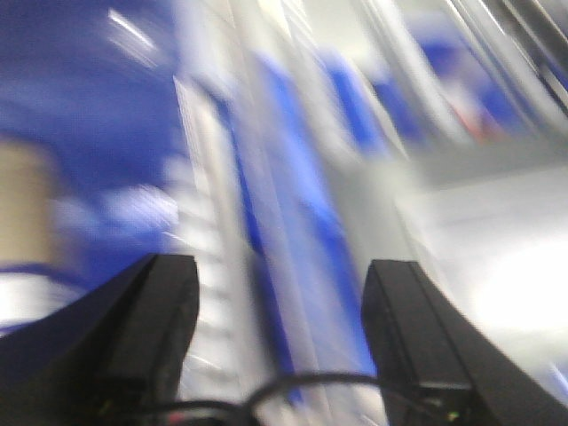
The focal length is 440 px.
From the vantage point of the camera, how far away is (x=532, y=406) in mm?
65

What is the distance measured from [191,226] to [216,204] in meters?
0.04

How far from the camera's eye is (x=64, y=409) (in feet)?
0.22

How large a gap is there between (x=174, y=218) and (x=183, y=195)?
2.6 cm

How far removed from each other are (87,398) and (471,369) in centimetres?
6.5

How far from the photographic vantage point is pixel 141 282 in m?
0.10

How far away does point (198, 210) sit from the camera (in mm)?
390

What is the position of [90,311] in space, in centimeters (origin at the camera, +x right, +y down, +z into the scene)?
(-3.5, 2.3, 8.4)

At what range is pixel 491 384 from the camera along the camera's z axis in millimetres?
71

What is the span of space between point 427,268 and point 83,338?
0.929ft

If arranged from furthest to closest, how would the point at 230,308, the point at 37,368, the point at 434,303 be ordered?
the point at 230,308 → the point at 434,303 → the point at 37,368

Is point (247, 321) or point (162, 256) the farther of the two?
point (247, 321)

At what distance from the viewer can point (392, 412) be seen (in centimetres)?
8.8

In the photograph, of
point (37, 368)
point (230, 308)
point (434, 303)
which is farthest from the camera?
point (230, 308)

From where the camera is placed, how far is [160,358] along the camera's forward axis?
3.24 inches

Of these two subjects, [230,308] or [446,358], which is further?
[230,308]

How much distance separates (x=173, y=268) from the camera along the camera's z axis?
0.358ft

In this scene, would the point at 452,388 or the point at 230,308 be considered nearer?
the point at 452,388

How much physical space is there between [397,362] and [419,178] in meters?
0.32

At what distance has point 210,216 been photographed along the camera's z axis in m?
0.40

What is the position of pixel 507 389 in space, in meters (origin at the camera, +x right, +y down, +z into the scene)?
(0.037, 0.031, 0.070)

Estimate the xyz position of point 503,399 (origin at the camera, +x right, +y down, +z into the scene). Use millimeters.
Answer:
(35, 32, 67)
